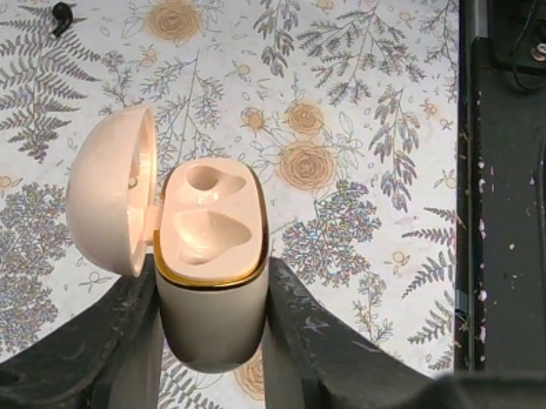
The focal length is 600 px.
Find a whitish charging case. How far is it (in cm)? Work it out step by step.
Position in the image: (203, 230)
Opposite edges: (92, 131), (264, 318)
Size in the image = √((264 - 92)² + (318 - 131)²) = 254 px
True size ≈ 5.3 cm
Distance from the camera = focal length × true size / size in the image = 600 × 5.3 / 254 = 12.5 cm
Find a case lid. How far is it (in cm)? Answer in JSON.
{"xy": [109, 210], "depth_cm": 11.5}
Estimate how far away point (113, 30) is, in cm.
48.9
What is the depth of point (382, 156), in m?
0.43
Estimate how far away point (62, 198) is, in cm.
41.6
